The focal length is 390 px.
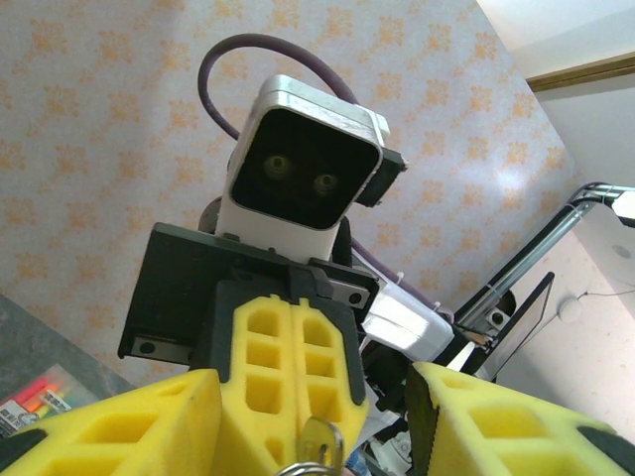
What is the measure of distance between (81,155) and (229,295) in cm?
65.3

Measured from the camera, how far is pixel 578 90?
1485 millimetres

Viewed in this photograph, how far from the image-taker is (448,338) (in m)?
0.42

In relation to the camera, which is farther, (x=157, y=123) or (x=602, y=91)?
(x=602, y=91)

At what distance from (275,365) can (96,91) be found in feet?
2.22

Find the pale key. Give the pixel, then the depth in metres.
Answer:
(318, 439), 0.104 metres

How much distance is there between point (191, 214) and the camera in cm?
70.8

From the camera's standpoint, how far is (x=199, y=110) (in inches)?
26.43

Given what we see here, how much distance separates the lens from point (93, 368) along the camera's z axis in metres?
0.65

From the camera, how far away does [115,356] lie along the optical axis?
73.3 centimetres

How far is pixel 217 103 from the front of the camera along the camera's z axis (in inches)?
26.57

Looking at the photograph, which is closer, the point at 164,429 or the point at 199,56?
the point at 164,429

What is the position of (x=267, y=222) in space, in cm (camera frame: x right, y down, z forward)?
(-1.8, -0.7, 16.0)

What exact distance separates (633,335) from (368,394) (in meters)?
3.49

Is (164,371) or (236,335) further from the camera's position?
(164,371)

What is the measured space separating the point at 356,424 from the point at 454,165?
0.75 meters

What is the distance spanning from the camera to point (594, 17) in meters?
1.41

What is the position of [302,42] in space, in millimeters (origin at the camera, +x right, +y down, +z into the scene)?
(-18, -343, 676)
